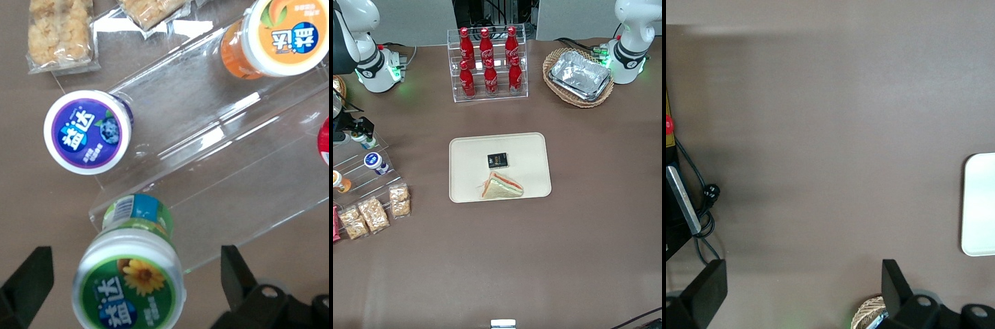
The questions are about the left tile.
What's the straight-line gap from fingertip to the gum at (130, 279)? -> 2.3 cm
